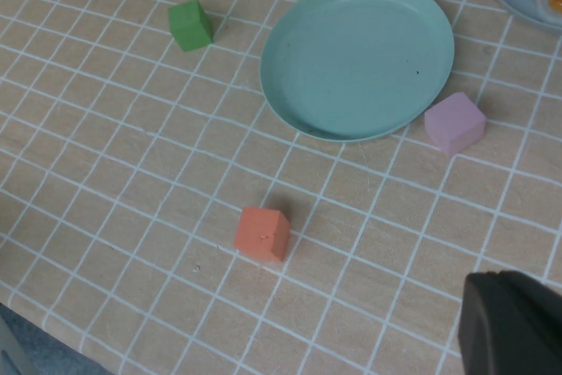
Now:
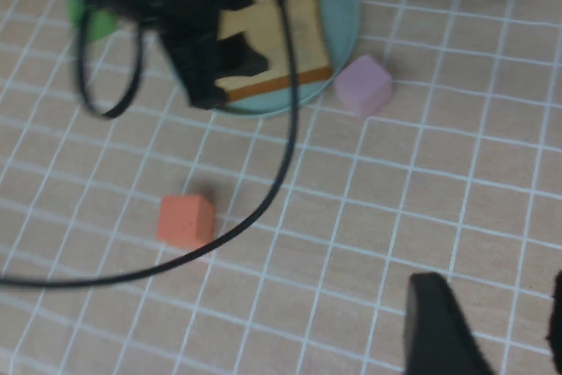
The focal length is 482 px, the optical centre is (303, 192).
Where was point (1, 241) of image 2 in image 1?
[86, 228]
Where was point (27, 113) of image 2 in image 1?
[124, 110]
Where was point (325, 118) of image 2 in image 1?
[410, 150]
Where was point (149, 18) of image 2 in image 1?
moved
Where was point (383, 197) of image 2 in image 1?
[463, 237]
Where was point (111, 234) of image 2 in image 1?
[190, 235]
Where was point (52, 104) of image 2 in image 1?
[148, 104]
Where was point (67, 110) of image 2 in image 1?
[160, 113]
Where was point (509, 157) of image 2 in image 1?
out of view
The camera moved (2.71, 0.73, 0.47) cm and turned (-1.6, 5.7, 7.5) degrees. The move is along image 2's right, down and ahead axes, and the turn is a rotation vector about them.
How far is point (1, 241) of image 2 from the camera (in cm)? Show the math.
Match in image 1: (86, 228)
Lens distortion: small
Without the rotation = (86, 228) rotated by (1.6, -5.7, -7.5) degrees = (32, 249)
Parallax in x = 32 − 1 = 31 px
Pixels from centre = 32 − 303 = -271 px
Depth = (focal length × move right − pixels from centre × move ahead) / parallax = (482 × 2.71 − (-271) × 0.47) / 31 = (1306.22 − (-127.37)) / 31 = 1433.59 / 31 = 46.2 cm
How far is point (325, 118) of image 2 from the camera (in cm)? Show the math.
Match in image 1: (410, 150)
Lens distortion: small
Without the rotation = (410, 150) rotated by (1.6, -5.7, -7.5) degrees = (354, 127)
Parallax in x = 354 − 325 = 29 px
Pixels from centre = 354 − 303 = 51 px
Depth = (focal length × move right − pixels from centre × move ahead) / parallax = (482 × 2.71 − 51 × 0.47) / 29 = (1306.22 − 23.97) / 29 = 1282.25 / 29 = 44.2 cm
